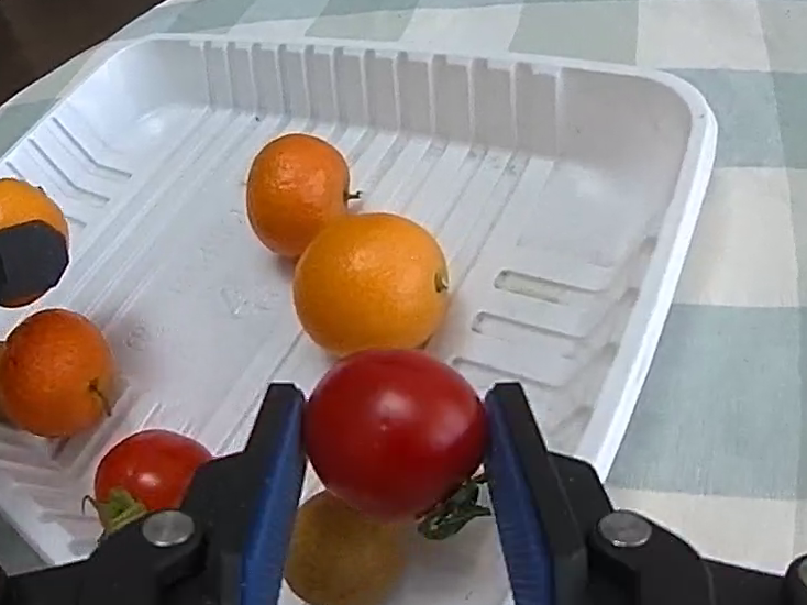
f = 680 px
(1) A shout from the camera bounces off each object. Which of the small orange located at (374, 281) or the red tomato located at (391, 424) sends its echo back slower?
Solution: the small orange
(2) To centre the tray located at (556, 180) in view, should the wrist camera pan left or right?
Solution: right
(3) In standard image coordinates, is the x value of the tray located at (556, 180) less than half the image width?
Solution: no
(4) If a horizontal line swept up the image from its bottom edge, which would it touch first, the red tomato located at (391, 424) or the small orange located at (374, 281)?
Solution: the red tomato
